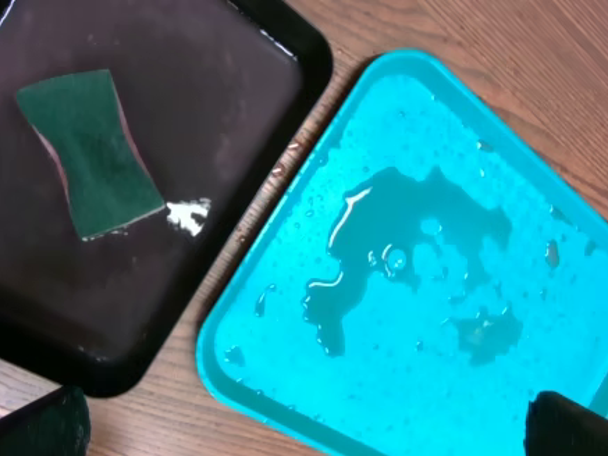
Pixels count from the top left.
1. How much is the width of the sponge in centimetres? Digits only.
4.4
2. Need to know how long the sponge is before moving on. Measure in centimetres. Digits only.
8.9
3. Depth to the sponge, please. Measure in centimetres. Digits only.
25.4
